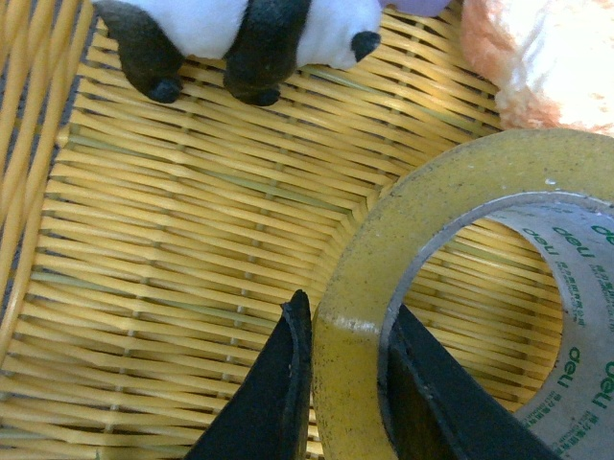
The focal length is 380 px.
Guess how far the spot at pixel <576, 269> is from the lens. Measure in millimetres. It's 123 millimetres away.
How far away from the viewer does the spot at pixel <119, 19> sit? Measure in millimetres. Roughly 91 millimetres from the viewpoint.
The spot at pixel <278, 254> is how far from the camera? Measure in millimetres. Depth: 134 millimetres.
